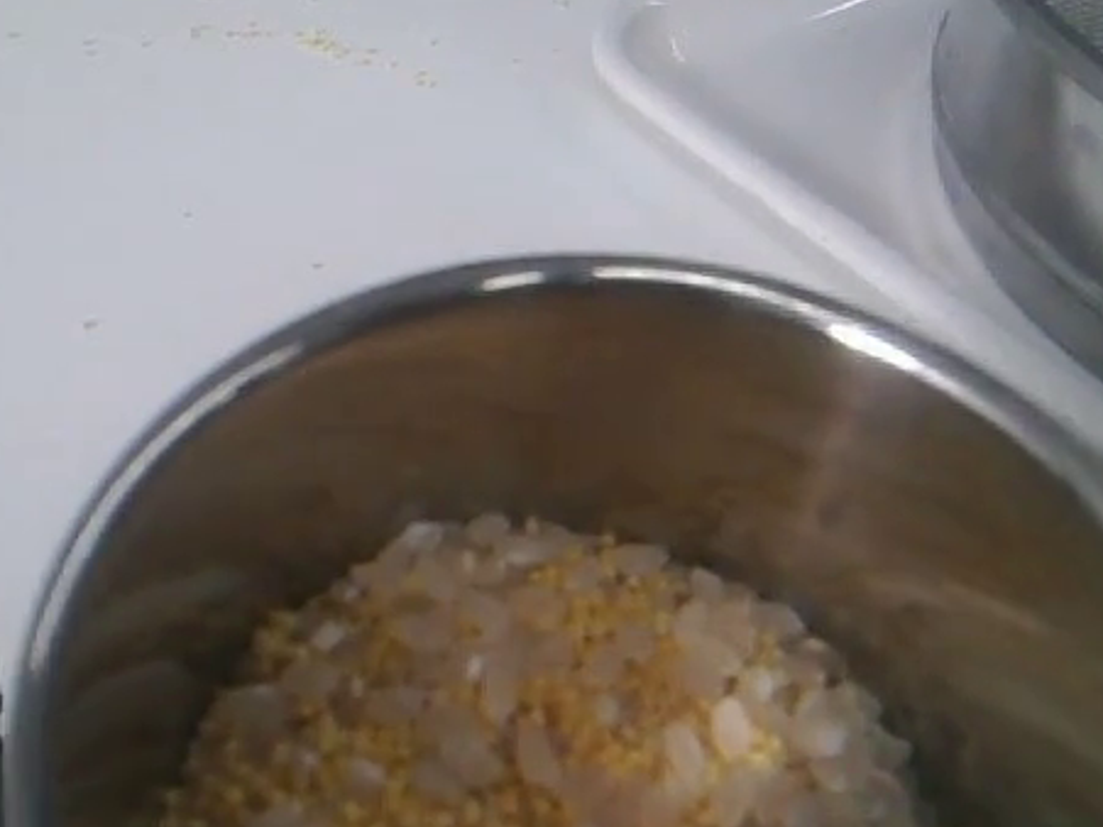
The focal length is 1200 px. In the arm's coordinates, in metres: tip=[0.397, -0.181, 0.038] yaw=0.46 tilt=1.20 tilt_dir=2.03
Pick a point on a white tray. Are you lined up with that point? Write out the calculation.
White tray: at (818, 35)
Where the gripper would land if lowered vertically: (447, 707)
Gap right in the image ~ 0.083 m
Gap up in the image ~ 0.184 m
Image right, in the arm's axes = (cos(yaw), sin(yaw)) = (cos(0.46), sin(0.46)) = (0.896, 0.444)
Image up, in the arm's axes = (-sin(yaw), cos(yaw)) = (-0.444, 0.896)
Move = gap right * image right + gap up * image up = 0.083 * (0.896, 0.444) + 0.184 * (-0.444, 0.896) = (-0.007, 0.202) m
Target = tip + move = (0.397, -0.181) + (-0.007, 0.202) = (0.390, 0.021) m
Distance to move = sqrt((-0.007)**2 + 0.202**2) = 0.202 m
Lined up (within 0.02 m)? 0.202 >= 0.02, so no
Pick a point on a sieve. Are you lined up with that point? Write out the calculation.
Sieve: at (1074, 184)
Where the gripper would land if lowered vertically: (447, 707)
Gap right in the image ~ 0.093 m
Gap up in the image ~ 0.086 m
Image right, in the arm's axes = (cos(yaw), sin(yaw)) = (cos(0.46), sin(0.46)) = (0.896, 0.444)
Image up, in the arm's axes = (-sin(yaw), cos(yaw)) = (-0.444, 0.896)
Move = gap right * image right + gap up * image up = 0.093 * (0.896, 0.444) + 0.086 * (-0.444, 0.896) = (0.045, 0.118) m
Target = tip + move = (0.397, -0.181) + (0.045, 0.118) = (0.442, -0.063) m
Distance to move = sqrt(0.045**2 + 0.118**2) = 0.126 m
Lined up (within 0.02 m)? 0.126 >= 0.02, so no
